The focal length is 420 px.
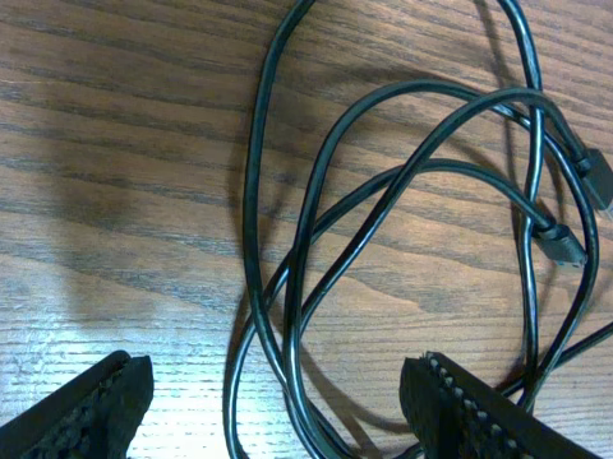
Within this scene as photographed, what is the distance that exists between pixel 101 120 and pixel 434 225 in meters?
0.127

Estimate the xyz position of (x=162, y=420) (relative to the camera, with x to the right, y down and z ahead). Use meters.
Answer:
(-0.051, 0.067, 0.142)

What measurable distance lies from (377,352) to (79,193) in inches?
4.87

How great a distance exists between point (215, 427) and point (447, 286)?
0.107m

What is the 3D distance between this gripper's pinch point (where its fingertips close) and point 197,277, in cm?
5.6

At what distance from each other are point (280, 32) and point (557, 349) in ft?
0.590

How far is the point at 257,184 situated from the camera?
0.139 m

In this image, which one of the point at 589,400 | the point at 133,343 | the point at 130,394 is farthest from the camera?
the point at 589,400

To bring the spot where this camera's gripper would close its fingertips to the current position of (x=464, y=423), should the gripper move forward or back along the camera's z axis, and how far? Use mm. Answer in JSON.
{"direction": "back", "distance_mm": 19}

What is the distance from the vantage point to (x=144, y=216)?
0.430 feet

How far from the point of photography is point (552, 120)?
17.1 centimetres

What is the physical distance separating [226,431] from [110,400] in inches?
3.12

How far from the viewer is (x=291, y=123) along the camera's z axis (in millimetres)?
144

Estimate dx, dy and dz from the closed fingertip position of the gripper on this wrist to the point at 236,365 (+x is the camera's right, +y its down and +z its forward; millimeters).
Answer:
(-17, 14, 51)

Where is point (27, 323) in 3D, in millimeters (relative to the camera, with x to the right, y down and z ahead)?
(-87, 29, 123)

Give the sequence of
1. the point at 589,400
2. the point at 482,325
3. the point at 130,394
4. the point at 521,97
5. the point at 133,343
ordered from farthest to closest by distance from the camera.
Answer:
the point at 589,400 → the point at 482,325 → the point at 521,97 → the point at 133,343 → the point at 130,394

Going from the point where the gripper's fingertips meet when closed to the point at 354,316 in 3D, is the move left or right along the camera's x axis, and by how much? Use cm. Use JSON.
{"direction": "right", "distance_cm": 2.6}

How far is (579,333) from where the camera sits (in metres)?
0.205

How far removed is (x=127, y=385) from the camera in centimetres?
8.9

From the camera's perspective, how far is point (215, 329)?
0.472 feet

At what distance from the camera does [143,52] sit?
4.91 inches

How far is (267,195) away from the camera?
0.144 m

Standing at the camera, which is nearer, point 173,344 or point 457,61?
point 173,344

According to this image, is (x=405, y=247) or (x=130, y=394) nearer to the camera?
(x=130, y=394)

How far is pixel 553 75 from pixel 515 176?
0.045 m

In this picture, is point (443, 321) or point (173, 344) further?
point (443, 321)

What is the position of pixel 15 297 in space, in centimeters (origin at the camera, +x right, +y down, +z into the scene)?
(-9.0, 2.1, 12.1)
